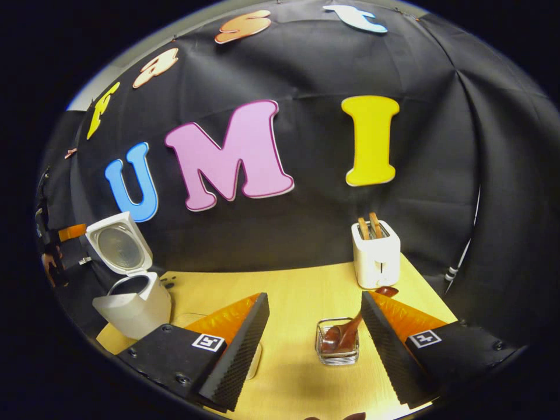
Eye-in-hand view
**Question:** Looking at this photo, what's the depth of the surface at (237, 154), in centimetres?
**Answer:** 50 cm

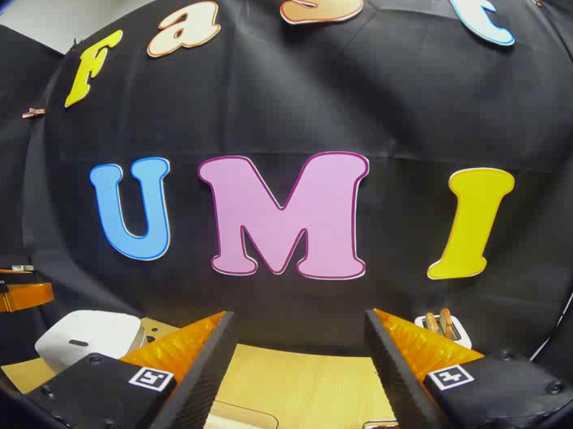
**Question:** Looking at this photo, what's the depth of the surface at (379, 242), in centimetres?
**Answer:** 53 cm

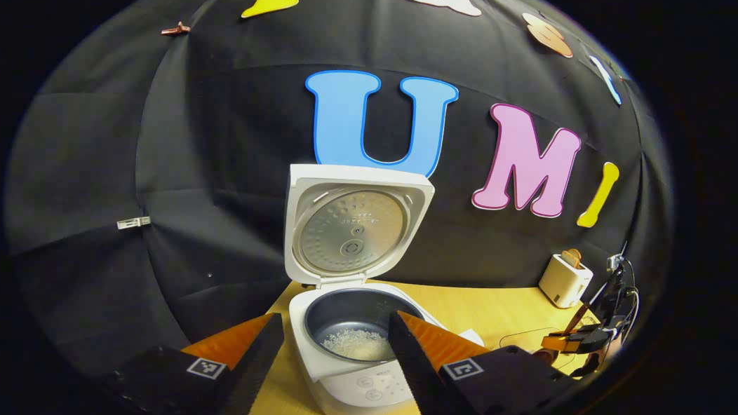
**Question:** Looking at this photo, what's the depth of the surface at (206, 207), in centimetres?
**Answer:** 53 cm

